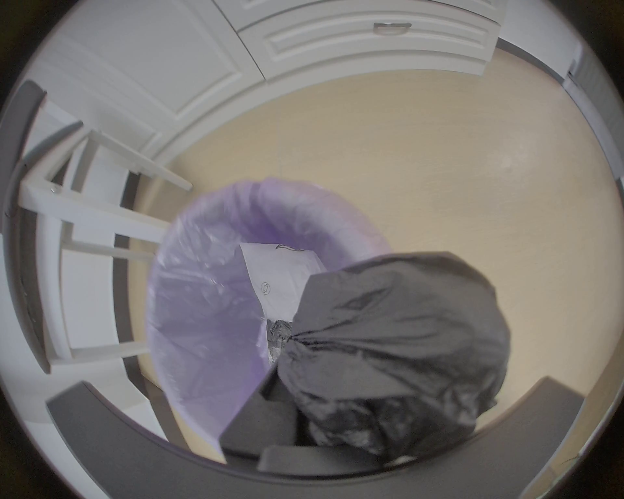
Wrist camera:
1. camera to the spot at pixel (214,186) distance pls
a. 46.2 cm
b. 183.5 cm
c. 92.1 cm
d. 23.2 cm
a.
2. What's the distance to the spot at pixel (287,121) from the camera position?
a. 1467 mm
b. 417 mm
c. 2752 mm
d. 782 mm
b.
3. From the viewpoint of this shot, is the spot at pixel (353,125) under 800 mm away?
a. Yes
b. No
a.
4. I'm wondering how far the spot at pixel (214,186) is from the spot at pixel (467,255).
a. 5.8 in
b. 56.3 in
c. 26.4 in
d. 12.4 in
c.
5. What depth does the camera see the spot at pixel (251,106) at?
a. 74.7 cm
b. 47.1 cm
b.
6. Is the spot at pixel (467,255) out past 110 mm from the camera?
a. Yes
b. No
a.
